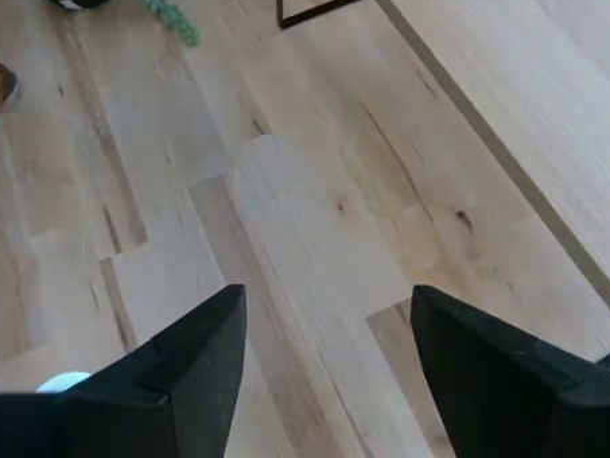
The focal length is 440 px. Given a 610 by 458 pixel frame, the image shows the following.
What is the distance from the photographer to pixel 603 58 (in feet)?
0.81

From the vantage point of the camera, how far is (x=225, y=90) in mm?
405

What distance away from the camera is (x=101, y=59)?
41.2 cm

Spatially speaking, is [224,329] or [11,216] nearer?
[224,329]

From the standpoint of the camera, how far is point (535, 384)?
0.204 feet

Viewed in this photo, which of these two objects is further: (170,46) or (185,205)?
(170,46)

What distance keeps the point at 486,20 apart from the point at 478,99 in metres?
0.06

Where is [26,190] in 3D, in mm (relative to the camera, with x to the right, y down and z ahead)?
(-237, -33, 360)

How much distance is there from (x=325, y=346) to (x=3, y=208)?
11.39 inches

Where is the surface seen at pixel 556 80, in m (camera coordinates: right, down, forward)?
(0.136, -0.081, 0.239)

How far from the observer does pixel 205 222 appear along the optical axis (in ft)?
1.17

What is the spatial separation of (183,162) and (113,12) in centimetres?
19.3

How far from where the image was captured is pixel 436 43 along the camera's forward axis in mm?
245

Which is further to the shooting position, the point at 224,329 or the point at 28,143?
the point at 28,143

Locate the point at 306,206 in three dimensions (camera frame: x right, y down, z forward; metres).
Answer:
(0.001, -0.019, 0.368)

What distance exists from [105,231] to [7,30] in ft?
0.82

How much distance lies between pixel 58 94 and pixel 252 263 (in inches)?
9.70

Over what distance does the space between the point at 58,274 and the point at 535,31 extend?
368 millimetres

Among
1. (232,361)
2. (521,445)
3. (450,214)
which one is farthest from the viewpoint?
(450,214)

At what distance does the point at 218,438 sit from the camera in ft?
0.27

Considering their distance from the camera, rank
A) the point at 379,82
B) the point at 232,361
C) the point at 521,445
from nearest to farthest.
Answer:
the point at 521,445 → the point at 232,361 → the point at 379,82

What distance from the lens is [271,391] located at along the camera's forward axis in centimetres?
31.5

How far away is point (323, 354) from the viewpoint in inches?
12.84
